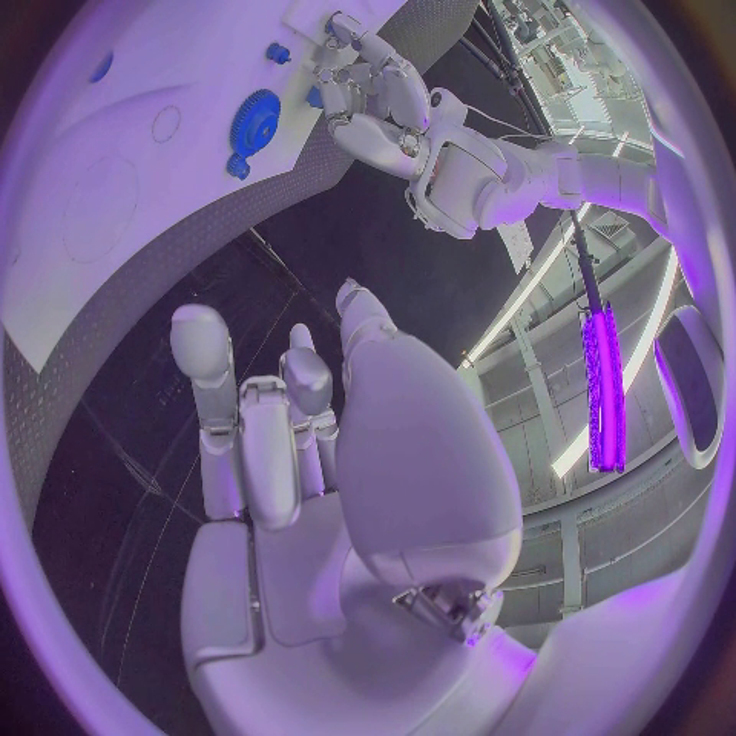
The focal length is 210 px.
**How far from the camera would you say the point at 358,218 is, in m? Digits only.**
0.800

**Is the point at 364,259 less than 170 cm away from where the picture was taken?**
yes

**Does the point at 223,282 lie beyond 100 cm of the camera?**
no

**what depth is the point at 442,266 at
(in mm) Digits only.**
913

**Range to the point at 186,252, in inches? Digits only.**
7.0

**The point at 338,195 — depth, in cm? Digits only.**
75.0

